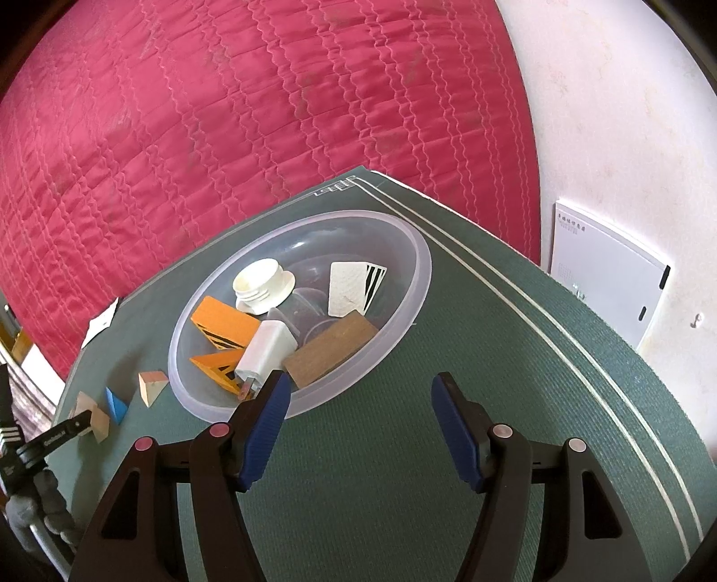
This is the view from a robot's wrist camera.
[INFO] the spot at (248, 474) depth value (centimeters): 6.1
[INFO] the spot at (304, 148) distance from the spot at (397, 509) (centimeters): 54.7
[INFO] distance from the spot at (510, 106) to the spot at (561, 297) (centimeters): 62.6
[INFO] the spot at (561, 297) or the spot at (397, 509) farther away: spot at (561, 297)
